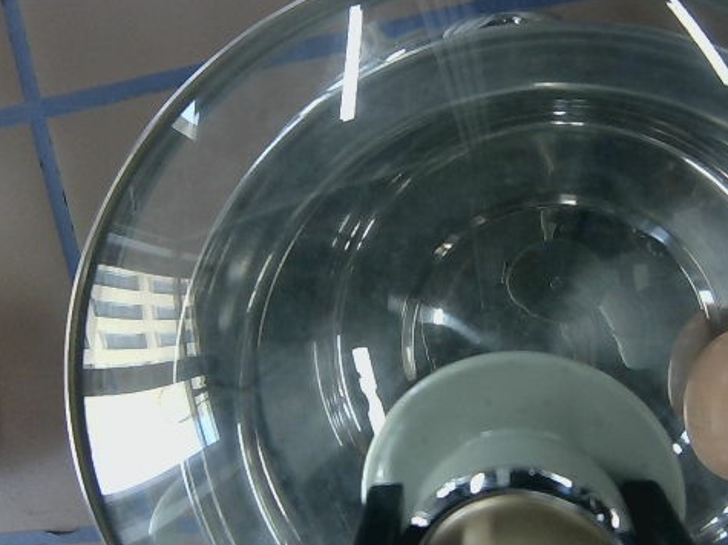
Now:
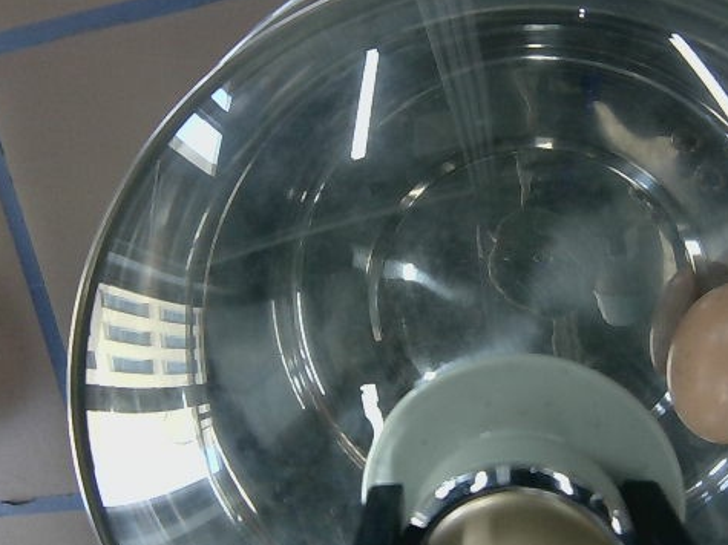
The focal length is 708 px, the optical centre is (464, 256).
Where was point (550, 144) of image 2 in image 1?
[574, 201]
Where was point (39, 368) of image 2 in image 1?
hidden
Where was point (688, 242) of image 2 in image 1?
[702, 292]
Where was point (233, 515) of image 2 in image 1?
[280, 542]
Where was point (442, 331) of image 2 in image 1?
hidden
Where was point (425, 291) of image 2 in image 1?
[454, 334]
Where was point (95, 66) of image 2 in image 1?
hidden
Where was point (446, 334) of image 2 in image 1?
hidden
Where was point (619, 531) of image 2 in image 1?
moved
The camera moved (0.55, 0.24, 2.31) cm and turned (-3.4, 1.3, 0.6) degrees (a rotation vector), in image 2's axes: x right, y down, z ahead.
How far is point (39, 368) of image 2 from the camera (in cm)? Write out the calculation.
Match in image 1: hidden, so can't triangulate
Depth ≈ 37.1 cm
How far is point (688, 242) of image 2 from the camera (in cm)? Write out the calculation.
Match in image 1: (702, 292)
Lens distortion: small
Corrected for the turn = (702, 292) rotated by (3.4, -1.3, -0.6) degrees = (684, 247)
Parallax in y = 247 - 242 = 5 px, too small to triangulate
Depth ≈ 27.0 cm
